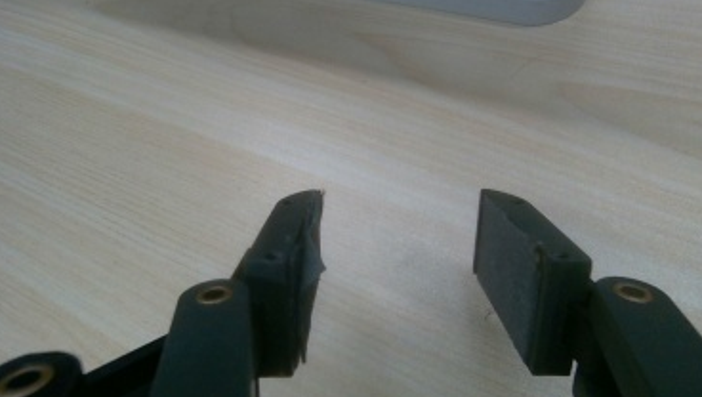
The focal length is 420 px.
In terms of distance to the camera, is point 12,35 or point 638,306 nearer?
point 638,306

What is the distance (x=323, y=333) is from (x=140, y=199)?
0.092 meters

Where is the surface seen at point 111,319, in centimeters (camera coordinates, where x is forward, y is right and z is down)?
(14.5, -8.2, 4.2)

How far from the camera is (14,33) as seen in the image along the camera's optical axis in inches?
9.15

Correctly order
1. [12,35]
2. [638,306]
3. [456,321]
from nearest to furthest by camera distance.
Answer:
[638,306] < [456,321] < [12,35]

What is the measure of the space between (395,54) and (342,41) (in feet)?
0.084

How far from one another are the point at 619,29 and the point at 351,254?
0.132 meters

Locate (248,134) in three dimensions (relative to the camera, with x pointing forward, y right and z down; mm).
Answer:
(167, -41, -26)

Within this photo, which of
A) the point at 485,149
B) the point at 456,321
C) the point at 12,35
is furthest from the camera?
the point at 12,35

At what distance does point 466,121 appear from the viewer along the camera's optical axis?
5.90 inches

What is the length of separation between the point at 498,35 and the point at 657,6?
60 millimetres

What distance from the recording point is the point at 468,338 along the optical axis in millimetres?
119

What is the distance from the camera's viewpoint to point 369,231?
139mm

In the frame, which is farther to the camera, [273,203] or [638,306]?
[273,203]

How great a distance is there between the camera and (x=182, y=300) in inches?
2.61

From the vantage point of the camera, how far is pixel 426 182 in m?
0.143

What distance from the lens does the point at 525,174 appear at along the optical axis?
13.7 cm

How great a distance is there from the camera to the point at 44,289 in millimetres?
155

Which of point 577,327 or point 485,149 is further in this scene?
point 485,149

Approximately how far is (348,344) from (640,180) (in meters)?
0.105

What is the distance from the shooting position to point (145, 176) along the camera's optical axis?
169 mm

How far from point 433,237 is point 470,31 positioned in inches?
3.55

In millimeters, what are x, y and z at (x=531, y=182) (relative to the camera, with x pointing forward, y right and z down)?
(135, 60, -5)
